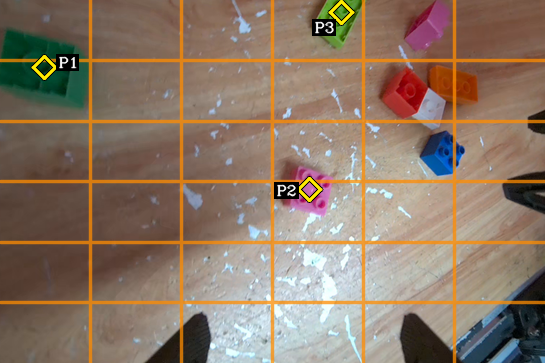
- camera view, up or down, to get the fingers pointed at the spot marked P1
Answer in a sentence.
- Camera frame says up.
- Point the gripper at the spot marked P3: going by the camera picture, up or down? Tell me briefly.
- In the picture, up.
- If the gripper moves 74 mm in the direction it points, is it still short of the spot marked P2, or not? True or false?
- True
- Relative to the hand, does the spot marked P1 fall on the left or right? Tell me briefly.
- Left, I think.
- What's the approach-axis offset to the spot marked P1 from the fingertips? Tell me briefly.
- Something like 96 mm.
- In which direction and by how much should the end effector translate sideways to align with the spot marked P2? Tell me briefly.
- Around 5 mm right.
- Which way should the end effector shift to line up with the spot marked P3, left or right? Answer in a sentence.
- For the spot marked P3, it's right.
